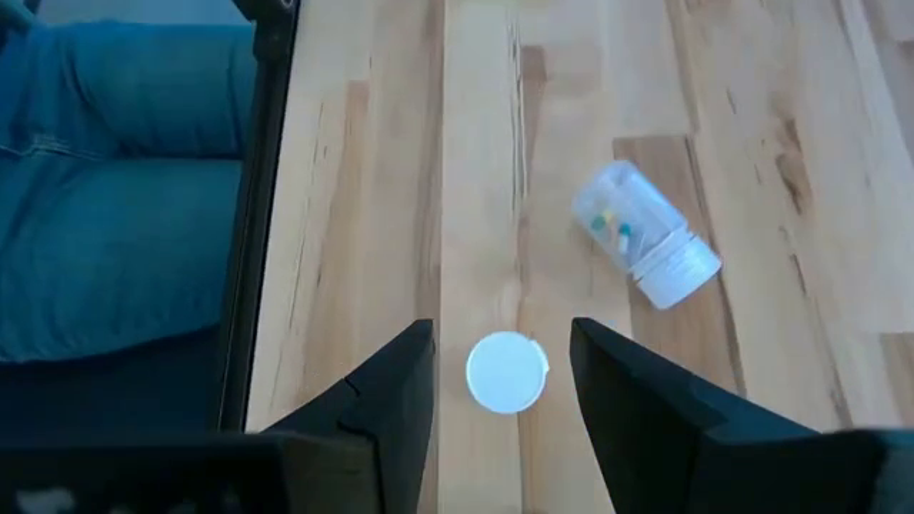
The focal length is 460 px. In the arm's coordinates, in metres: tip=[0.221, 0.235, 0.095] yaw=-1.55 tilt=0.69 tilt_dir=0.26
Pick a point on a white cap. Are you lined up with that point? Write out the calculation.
White cap: at (671, 280)
Spot straight below the gripper: (535, 369)
Offset right in the image ≈ 0.059 m
Offset up in the image ≈ 0.034 m
Image right, in the arm's axes = (cos(yaw), sin(yaw)) = (cos(-1.55), sin(-1.55)) = (0.021, -1.000)
Image up, in the arm's axes = (-sin(yaw), cos(yaw)) = (1.000, 0.021)
Move = offset right × image right + offset up × image up = 0.059 × (0.021, -1.000) + 0.034 × (1.000, 0.021) = (0.035, -0.058) m
New position = tip + move = (0.221, 0.235) + (0.035, -0.058) = (0.256, 0.177) m
Distance to move = √(0.035² + (-0.058)²) = 0.068 m
Lined up (within 0.02 m)? 0.068 ≥ 0.02, so no
